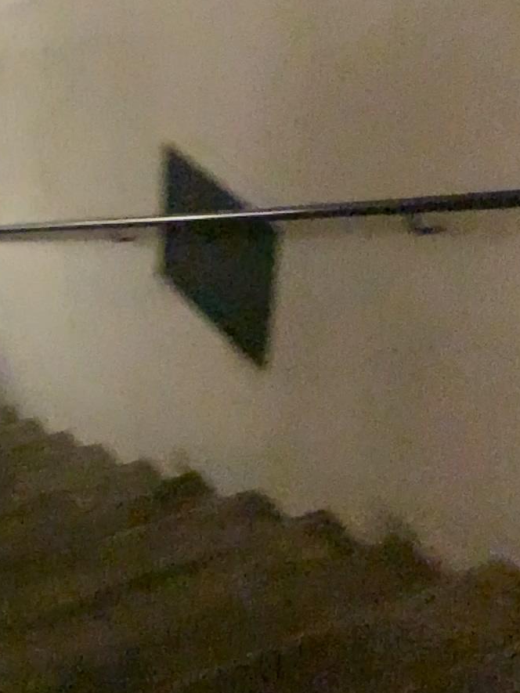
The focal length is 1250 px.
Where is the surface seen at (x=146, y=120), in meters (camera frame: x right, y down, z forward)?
(-0.32, -0.64, 3.49)

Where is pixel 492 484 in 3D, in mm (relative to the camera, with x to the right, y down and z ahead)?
(484, 287, 2705)

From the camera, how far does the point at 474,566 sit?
9.26ft

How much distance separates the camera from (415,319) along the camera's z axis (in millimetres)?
2769

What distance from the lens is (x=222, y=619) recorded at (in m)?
2.88

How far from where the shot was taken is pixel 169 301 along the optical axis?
3.70 meters

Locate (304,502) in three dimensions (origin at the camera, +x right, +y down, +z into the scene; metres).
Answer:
(0.11, 0.41, 3.34)

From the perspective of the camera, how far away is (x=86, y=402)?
4.33 m

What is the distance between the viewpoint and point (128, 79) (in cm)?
349

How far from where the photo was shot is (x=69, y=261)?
4.18m

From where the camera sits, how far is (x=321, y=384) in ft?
10.3

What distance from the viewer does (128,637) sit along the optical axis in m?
2.85
